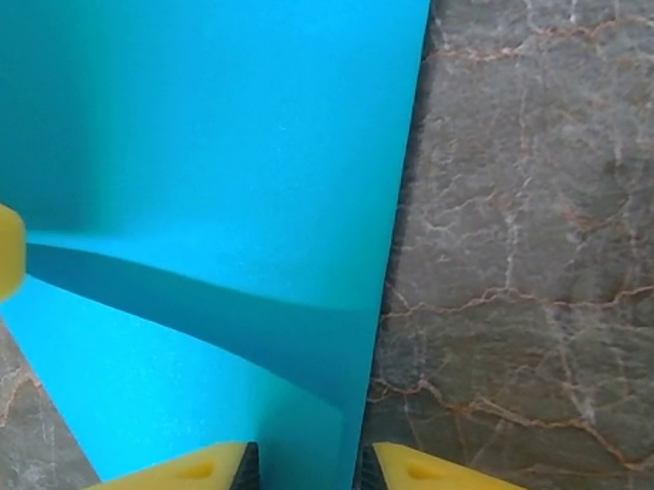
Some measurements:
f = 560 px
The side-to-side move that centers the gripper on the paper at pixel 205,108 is 22 mm to the left.
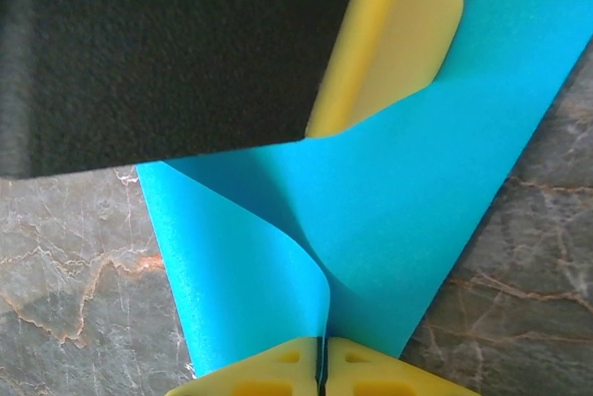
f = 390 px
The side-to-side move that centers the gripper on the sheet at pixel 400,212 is 15 mm to the right.
